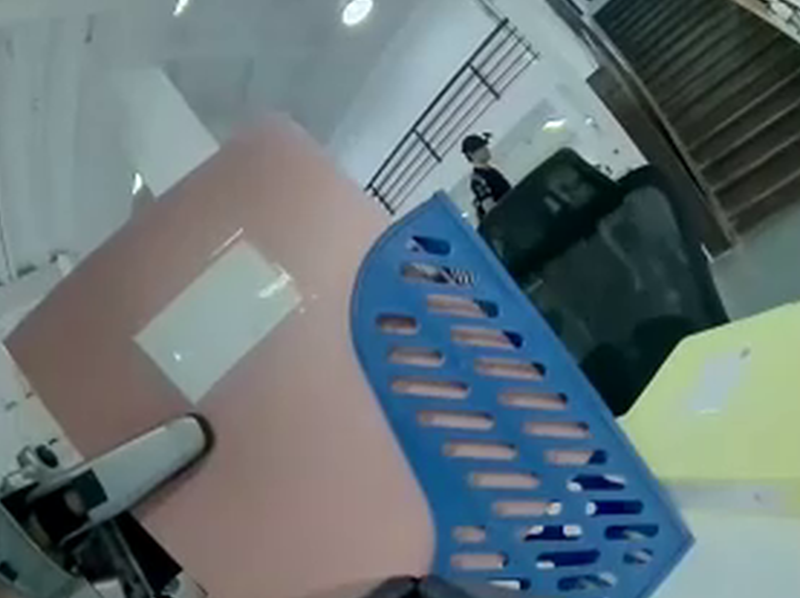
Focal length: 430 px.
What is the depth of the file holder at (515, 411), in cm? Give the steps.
Physical span ≈ 11.8 cm
Edges: (419, 483), (578, 372)
Span in pixels = sqrt((578 - 419)^2 + (483 - 372)^2) = 194 px
Distance from the camera = focal length * physical span / span in pixels = 430 * 11.8 / 194 = 26.2 cm
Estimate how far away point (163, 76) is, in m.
1.470
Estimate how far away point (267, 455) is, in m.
0.226
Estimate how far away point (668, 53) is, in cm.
316.3
